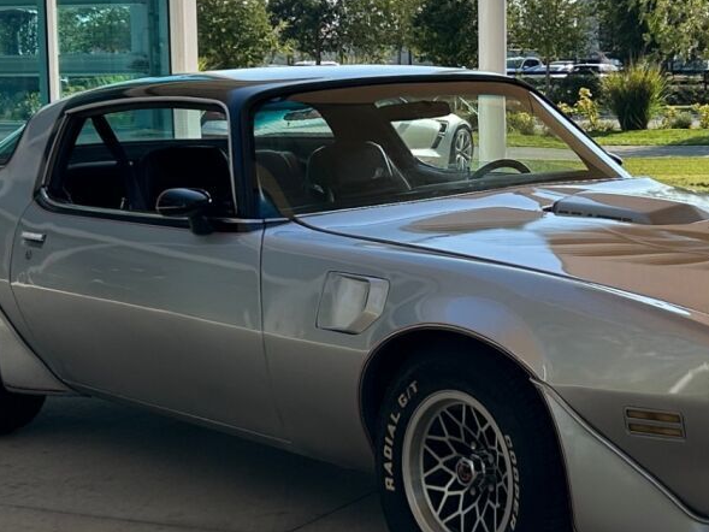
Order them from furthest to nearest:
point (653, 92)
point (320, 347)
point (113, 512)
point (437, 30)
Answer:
point (437, 30), point (653, 92), point (113, 512), point (320, 347)

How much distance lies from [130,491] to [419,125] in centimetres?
159

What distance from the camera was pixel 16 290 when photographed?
5.43m

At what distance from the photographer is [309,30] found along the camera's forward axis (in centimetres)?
5312

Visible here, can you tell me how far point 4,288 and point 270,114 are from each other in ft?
4.59

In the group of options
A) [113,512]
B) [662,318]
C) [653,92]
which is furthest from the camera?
[653,92]

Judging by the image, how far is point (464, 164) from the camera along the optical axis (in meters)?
4.98

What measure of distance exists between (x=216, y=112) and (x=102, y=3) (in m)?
8.70

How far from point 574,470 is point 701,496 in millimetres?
317

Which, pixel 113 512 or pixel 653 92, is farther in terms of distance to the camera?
pixel 653 92

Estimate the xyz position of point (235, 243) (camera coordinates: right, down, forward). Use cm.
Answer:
(-36, -7, 447)

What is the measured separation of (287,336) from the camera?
4.21m

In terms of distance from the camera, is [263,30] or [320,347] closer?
[320,347]

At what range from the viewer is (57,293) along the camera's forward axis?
17.0 ft

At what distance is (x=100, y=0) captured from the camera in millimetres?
13092

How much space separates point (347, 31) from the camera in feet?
172

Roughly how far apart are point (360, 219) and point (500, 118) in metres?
1.04

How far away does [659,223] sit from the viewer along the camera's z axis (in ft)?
13.9

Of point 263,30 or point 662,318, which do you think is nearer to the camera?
point 662,318

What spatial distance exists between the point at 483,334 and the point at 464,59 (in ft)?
121

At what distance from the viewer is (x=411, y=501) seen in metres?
3.88

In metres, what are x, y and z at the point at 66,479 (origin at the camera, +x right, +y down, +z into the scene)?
(-1.00, 0.75, 5.26)

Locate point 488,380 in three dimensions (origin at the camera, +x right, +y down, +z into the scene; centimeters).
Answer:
(33, 28, 358)
